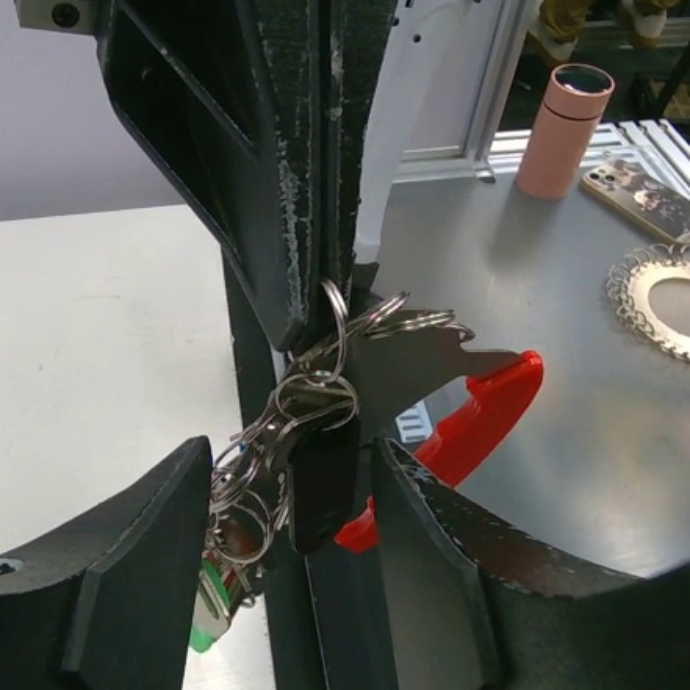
Q1. Scanning the photo from left to right, which object comes up first: the red grip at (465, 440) or the phone?
A: the phone
B: the red grip
A1. B

Q2. After turning the image 90 degrees counterclockwise, is the phone below or above the red grip?
A: above
B: below
A2. A

Q3. Which edge of the photo, left or right, is the pink cylinder at (579, 89) nearer to?
A: right
B: left
A3. A

